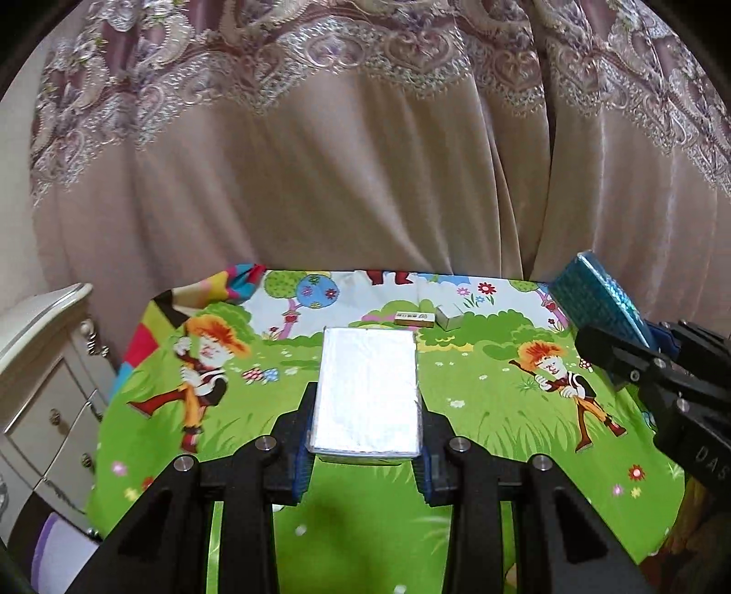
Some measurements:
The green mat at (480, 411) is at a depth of 345 mm.
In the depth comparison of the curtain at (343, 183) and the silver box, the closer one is the silver box.
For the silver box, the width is 34 mm.
